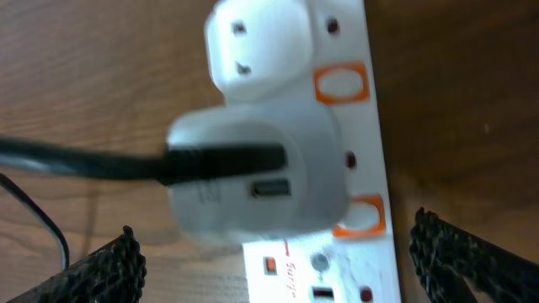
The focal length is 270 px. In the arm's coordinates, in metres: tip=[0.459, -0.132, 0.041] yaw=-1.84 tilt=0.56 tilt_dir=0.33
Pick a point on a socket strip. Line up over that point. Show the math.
Socket strip: at (358, 278)
Going straight down, the gripper lands at: (266, 250)
Error right in the image ≈ 0.030 m
Error up in the image ≈ -0.017 m
Image right, in the arm's axes = (cos(yaw), sin(yaw)) = (cos(-1.84), sin(-1.84)) = (-0.266, -0.964)
Image up, in the arm's axes = (-sin(yaw), cos(yaw)) = (0.964, -0.266)
Move = error right · image right + error up · image up = 0.030 · (-0.266, -0.964) + (-0.017) · (0.964, -0.266) = (-0.024, -0.024) m
Goal = tip + move = (0.459, -0.132) + (-0.024, -0.024) = (0.435, -0.156) m
Length of the move = √((-0.024)² + (-0.024)²) = 0.034 m
Lined up already (within 0.02 m)? 0.034 ≥ 0.02, so no
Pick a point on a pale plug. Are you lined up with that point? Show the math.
Pale plug: at (252, 215)
Going straight down, the gripper lands at: (266, 250)
Error right in the image ≈ -0.002 m
Error up in the image ≈ 0.014 m
Image right, in the arm's axes = (cos(yaw), sin(yaw)) = (cos(-1.84), sin(-1.84)) = (-0.266, -0.964)
Image up, in the arm's axes = (-sin(yaw), cos(yaw)) = (0.964, -0.266)
Move = error right · image right + error up · image up = -0.002 · (-0.266, -0.964) + 0.014 · (0.964, -0.266) = (0.014, -0.002) m
Goal = tip + move = (0.459, -0.132) + (0.014, -0.002) = (0.473, -0.134) m
Length of the move = √(0.014² + (-0.002)²) = 0.014 m
Lined up (within 0.02 m)? 0.014 < 0.02, so yes
